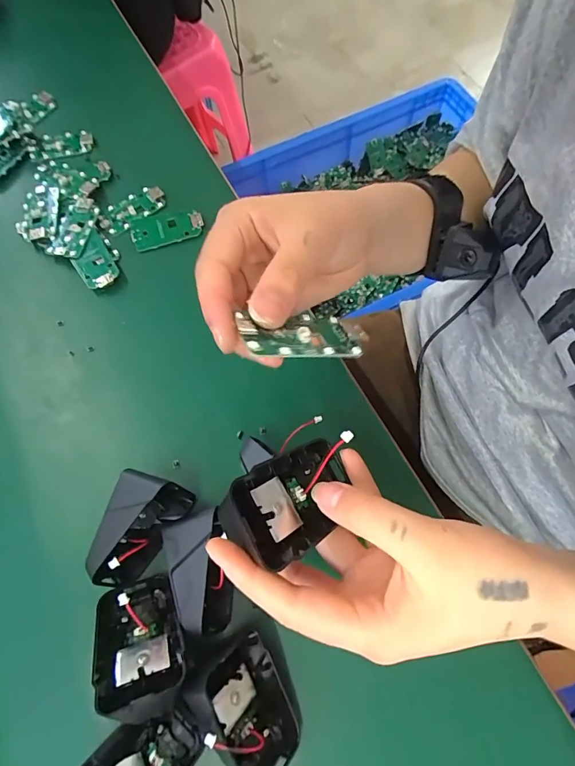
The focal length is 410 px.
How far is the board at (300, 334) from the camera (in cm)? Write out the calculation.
Edges: (239, 334), (364, 334)
Actual size: about 5.7 cm
Size in pixels = 364 - 239 = 125 px
Distance = focal length * actual size / size in pixels = 410 * 5.7 / 125 = 18.7 cm
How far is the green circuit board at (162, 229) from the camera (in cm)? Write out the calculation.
Edges: (130, 238), (203, 219)
Actual size: about 6.8 cm
Size in pixels = sqrt((203 - 130)^2 + (238 - 219)^2) = 75 px
Distance = focal length * actual size / size in pixels = 410 * 6.8 / 75 = 37.2 cm
